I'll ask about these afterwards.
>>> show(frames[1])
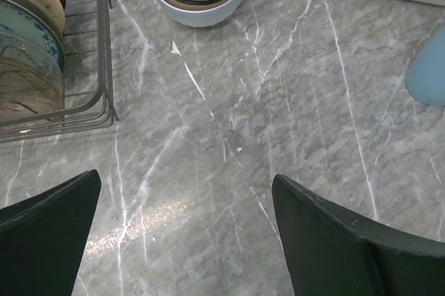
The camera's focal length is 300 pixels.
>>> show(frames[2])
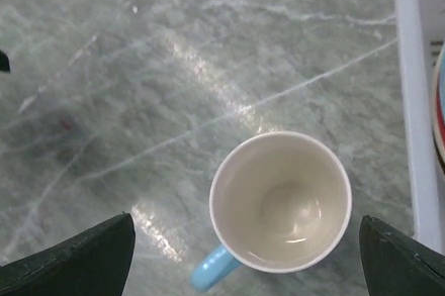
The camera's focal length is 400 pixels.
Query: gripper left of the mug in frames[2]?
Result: Yes.
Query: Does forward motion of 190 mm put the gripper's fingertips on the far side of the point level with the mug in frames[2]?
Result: Yes.
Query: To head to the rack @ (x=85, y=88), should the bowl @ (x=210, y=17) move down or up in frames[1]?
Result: Down.
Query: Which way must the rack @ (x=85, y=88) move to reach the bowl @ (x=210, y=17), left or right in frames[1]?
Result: Right.
